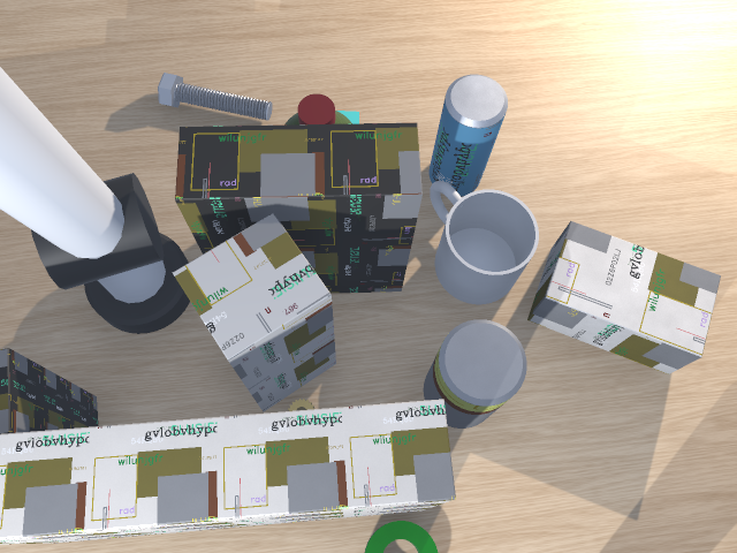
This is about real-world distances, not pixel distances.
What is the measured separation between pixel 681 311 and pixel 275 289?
0.36 m

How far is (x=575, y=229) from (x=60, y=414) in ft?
1.48

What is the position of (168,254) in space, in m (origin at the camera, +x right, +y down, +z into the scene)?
(-0.181, -0.020, 0.630)

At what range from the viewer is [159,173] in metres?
0.70

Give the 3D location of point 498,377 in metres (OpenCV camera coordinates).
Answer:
(0.095, 0.074, 0.510)

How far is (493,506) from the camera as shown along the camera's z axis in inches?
23.42

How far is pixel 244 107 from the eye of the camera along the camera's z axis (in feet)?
2.30

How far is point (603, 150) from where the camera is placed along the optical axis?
0.72 metres

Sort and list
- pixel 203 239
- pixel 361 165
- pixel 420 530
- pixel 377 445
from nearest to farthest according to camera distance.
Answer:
pixel 377 445, pixel 361 165, pixel 203 239, pixel 420 530

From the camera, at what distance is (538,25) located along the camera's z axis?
77.5 cm

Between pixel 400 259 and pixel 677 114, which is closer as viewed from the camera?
pixel 400 259

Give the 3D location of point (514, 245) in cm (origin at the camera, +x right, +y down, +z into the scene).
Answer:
(13.9, -2.9, 66.4)

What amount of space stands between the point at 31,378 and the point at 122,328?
0.14m

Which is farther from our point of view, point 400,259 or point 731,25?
point 731,25

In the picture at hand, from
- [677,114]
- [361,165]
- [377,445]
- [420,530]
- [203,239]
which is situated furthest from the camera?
[677,114]

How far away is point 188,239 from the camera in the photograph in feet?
2.21

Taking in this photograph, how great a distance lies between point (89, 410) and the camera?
59.1 cm

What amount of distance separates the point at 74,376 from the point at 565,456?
44.4 cm

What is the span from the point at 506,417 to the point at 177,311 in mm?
312

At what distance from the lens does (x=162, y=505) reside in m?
0.39

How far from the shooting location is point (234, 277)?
0.45m

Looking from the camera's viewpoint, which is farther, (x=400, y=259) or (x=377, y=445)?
(x=400, y=259)

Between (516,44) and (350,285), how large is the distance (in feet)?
1.13
